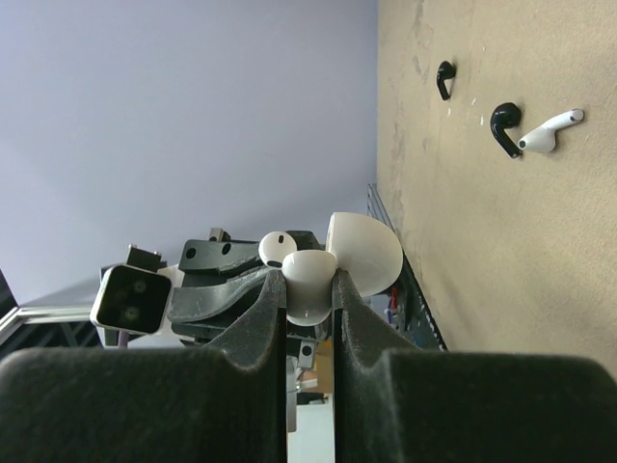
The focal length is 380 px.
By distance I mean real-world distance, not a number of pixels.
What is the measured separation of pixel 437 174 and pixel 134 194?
70.2cm

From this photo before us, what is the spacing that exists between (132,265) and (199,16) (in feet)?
1.990

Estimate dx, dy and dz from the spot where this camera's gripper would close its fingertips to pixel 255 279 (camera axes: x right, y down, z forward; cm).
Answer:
(-2.8, 0.5, 3.7)

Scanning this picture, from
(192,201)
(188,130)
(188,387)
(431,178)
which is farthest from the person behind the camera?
(192,201)

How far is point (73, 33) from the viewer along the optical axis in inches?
27.56

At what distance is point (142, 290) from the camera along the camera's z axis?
0.856ft

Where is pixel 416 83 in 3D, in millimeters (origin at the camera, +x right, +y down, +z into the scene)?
(118, -177, 436)

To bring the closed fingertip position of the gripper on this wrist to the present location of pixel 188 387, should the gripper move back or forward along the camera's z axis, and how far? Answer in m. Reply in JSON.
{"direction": "back", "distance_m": 0.111}

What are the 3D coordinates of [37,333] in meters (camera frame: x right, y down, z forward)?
(-1.880, 0.653, 2.528)

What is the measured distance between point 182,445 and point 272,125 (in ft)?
2.584

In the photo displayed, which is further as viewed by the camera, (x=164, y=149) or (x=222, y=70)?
(x=164, y=149)

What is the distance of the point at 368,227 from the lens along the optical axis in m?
0.150

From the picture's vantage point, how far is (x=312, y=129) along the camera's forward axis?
78.3cm

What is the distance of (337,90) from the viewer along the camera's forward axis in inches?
29.44

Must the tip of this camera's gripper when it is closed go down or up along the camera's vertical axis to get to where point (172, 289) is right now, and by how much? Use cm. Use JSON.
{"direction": "down", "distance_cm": 2.3}

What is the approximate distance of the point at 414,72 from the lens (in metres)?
0.448

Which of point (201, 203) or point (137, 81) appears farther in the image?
point (201, 203)

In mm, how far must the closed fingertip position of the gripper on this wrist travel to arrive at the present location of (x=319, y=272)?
16

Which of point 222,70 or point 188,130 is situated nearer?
point 222,70

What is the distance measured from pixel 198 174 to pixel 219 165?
53 millimetres

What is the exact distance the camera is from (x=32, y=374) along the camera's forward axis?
3.3cm

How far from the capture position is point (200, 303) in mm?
227

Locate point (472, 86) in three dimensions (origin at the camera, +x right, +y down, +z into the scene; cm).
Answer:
(12.0, -11.4, 28.5)

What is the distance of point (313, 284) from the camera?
13.4cm

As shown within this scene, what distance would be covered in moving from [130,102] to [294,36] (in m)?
0.354

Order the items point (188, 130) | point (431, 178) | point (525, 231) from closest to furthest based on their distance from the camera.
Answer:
1. point (525, 231)
2. point (431, 178)
3. point (188, 130)

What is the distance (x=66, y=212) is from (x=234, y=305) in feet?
2.782
